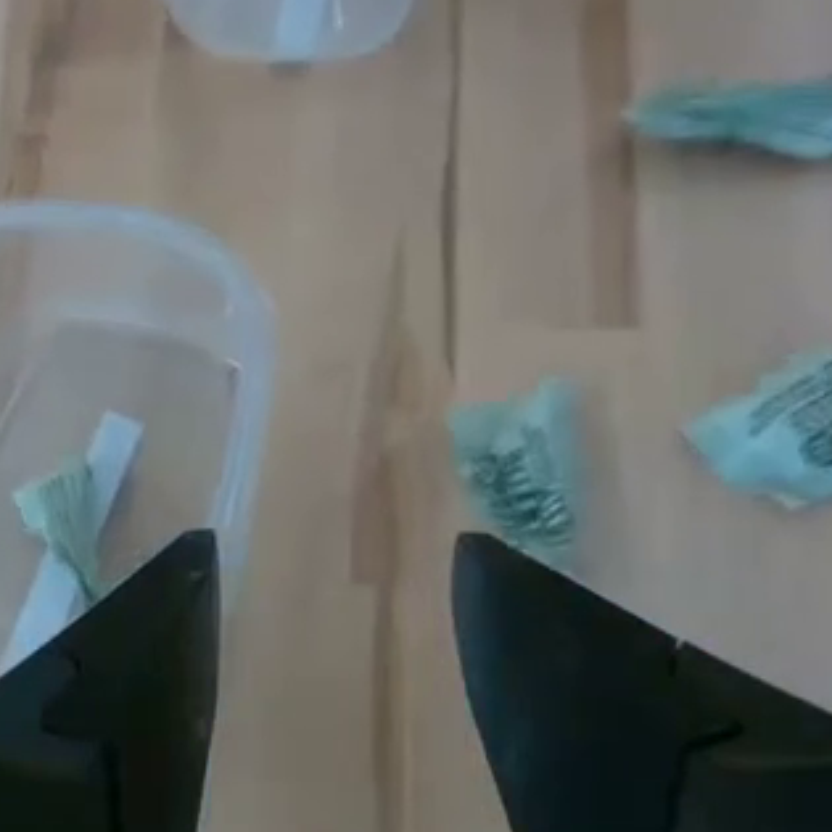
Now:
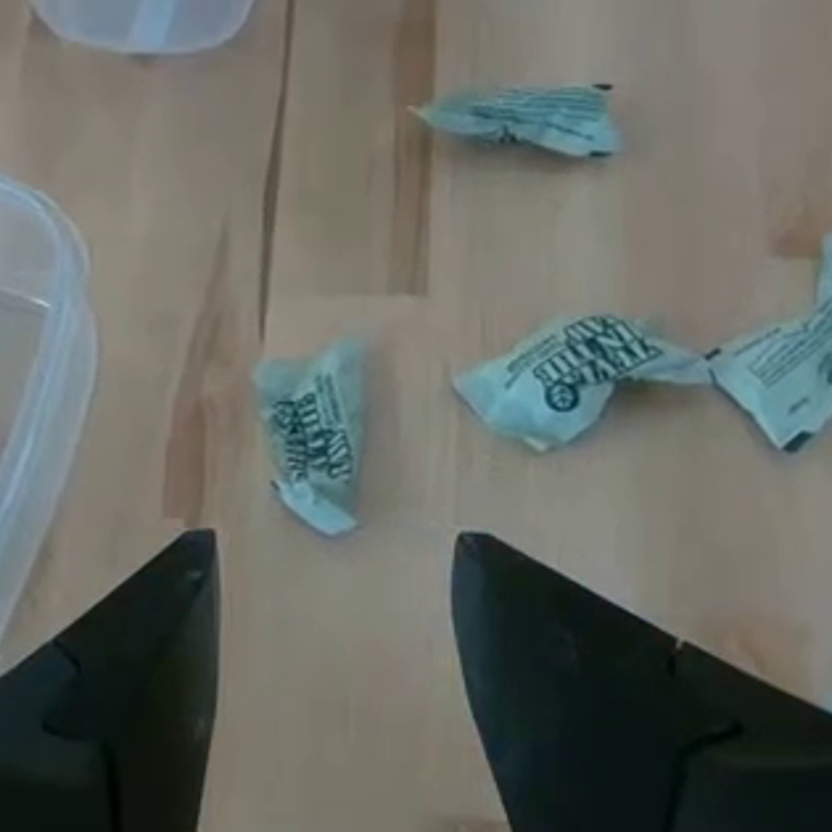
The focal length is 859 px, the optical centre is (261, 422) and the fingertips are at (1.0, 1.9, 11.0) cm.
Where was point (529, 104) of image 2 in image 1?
[755, 103]
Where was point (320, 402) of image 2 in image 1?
[530, 460]
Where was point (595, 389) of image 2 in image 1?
out of view
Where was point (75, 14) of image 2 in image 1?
[215, 23]
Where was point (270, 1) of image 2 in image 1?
out of view
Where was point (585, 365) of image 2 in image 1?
out of view
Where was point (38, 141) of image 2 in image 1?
[183, 167]
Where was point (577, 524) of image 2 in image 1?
out of view
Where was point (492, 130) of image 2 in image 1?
[710, 134]
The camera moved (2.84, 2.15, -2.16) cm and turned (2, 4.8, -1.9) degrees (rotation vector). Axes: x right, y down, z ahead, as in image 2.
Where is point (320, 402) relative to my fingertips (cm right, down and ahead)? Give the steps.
Match in image 1: (530, 460)
Lens distortion: small
Without the rotation = (530, 460) rotated by (-2, -4.8, 1.9) degrees = (451, 496)
Disparity in x = 451 - 320 = 131 px
Pixels from centre = 451 - 261 = 190 px
Depth = (focal length * move right - pixels from centre * move ahead) / disparity = (859 * 2.84 - 190 * (-2.16)) / 131 = (2439.56 - (-410.4)) / 131 = 2849.96 / 131 = 21.8 cm
Right of the camera = (x - centre x) * depth / focal length = (320 - 261) * 21.8 / 859 = 1.5 cm
Down from the camera = (y - centre y) * depth / focal length = (402 - 422) * 21.8 / 859 = -0.5 cm
From the fingertips = (right, down, depth) - fingertips = (1.5, -0.5, 21.8) - (1.0, 1.9, 11.0) = (0.5, -2.4, 10.8) cm
Between the fingers? no
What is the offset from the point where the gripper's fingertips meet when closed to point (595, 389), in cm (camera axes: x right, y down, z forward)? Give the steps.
Match in image 1: out of view, so can't triangulate
Depth: about 20.2 cm
Right of the camera = (x - centre x) * depth / focal length = (595 - 261) * 20.2 / 859 = 7.9 cm
Down from the camera = (y - centre y) * depth / focal length = (389 - 422) * 20.2 / 859 = -0.8 cm
From the fingertips = (right, down, depth) - fingertips = (7.9, -0.8, 20.2) - (1.0, 1.9, 11.0) = (6.9, -2.7, 9.2) cm
Between the fingers? no
